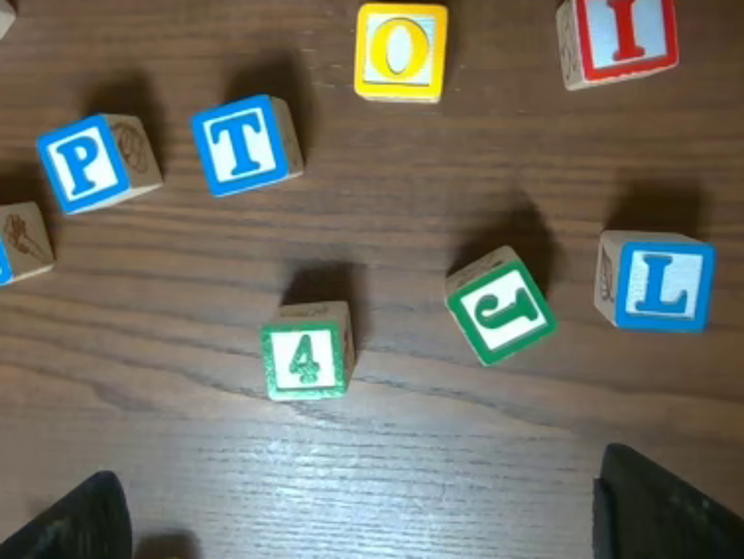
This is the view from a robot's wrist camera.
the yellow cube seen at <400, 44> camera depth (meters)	0.21
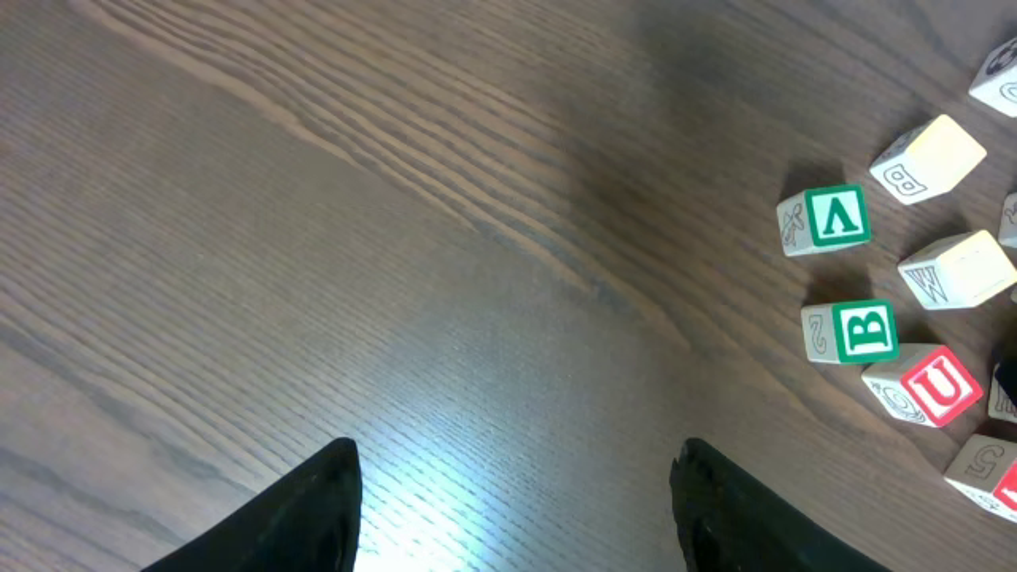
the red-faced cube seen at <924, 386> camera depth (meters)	0.25
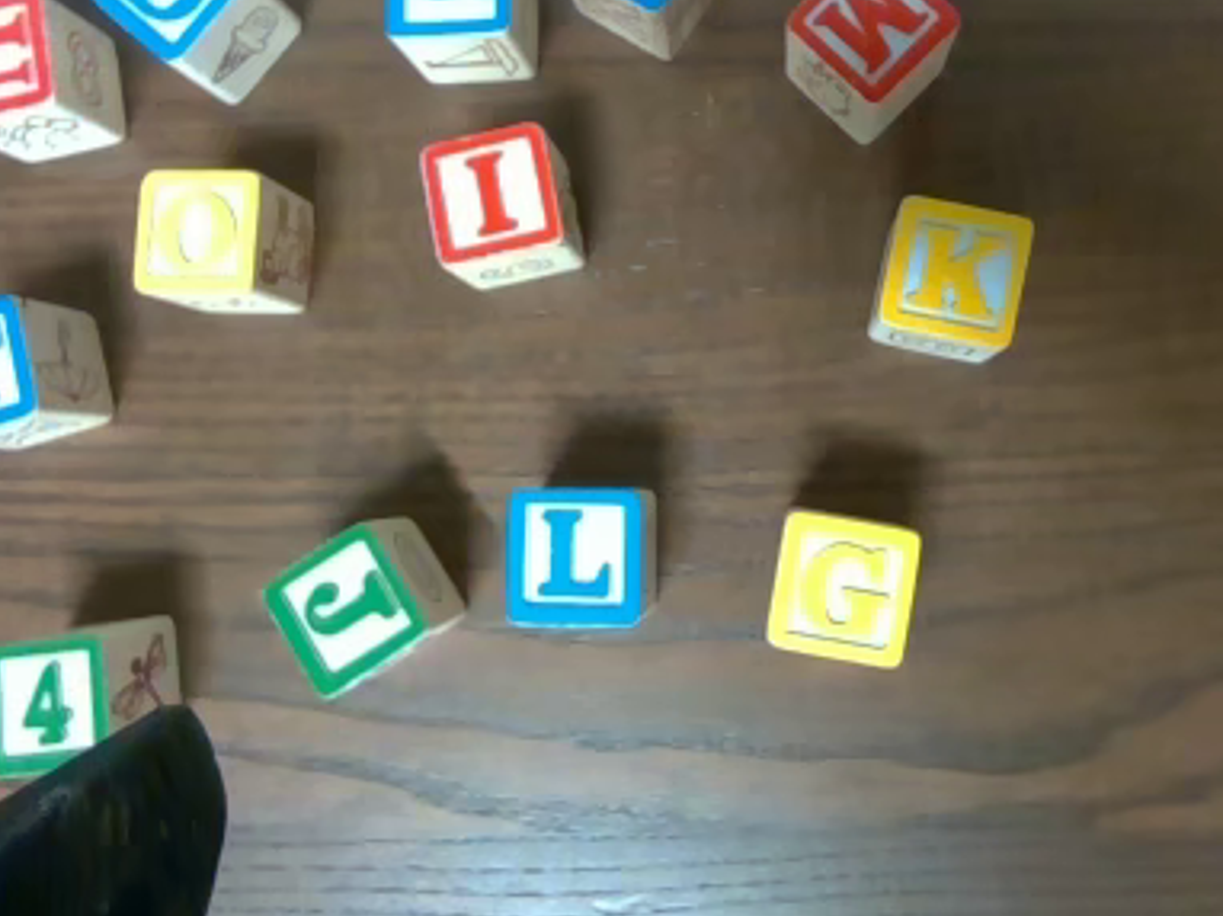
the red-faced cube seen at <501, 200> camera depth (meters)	0.24
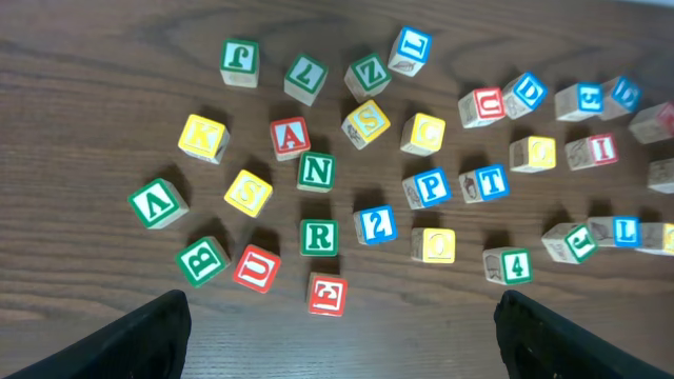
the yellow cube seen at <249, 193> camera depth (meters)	0.28
